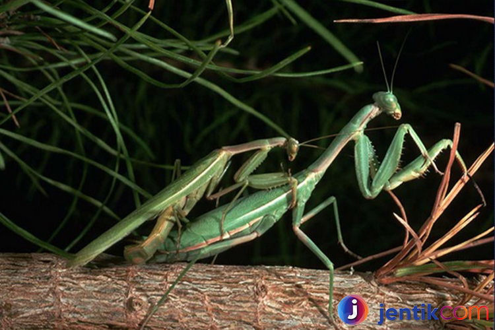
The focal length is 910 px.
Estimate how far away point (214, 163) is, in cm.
21.0
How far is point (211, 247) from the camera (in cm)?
21.3
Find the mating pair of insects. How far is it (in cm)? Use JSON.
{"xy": [263, 202], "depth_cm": 21.9}
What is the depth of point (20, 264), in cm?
20.3
